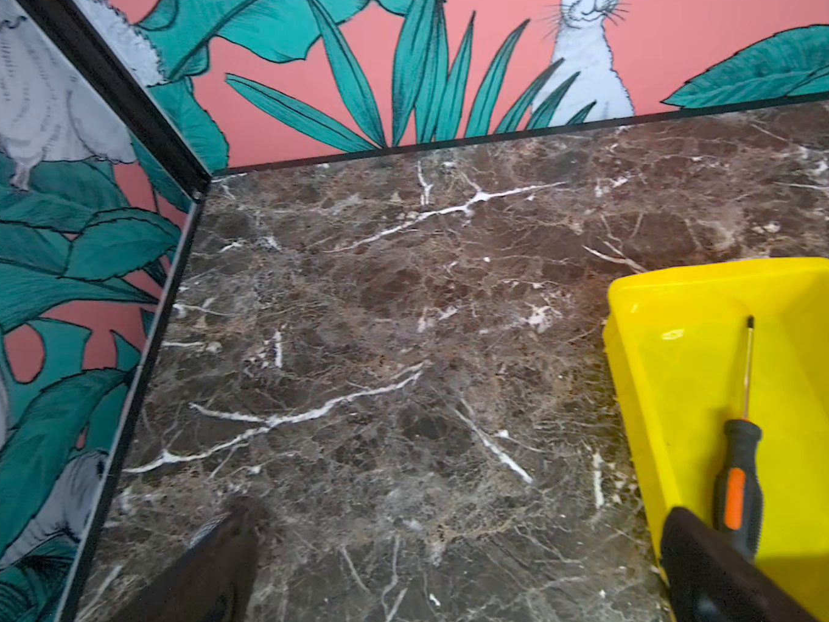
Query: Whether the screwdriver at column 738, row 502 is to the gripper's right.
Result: Yes.
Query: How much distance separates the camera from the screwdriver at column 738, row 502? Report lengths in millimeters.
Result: 285mm.
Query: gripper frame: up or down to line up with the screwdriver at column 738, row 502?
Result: Down.
